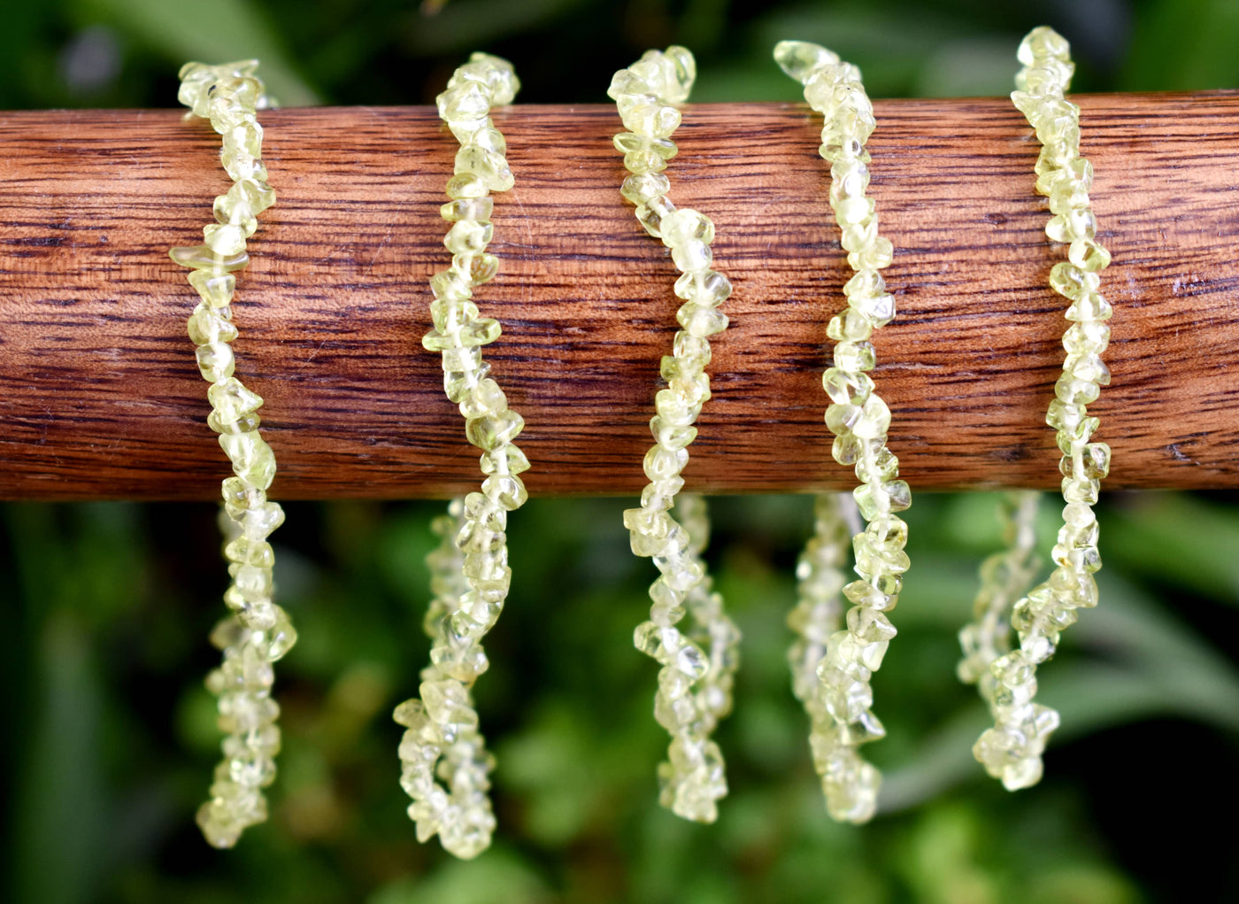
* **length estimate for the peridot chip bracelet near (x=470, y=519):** 73 millimeters
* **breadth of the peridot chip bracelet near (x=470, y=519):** 6 millimeters
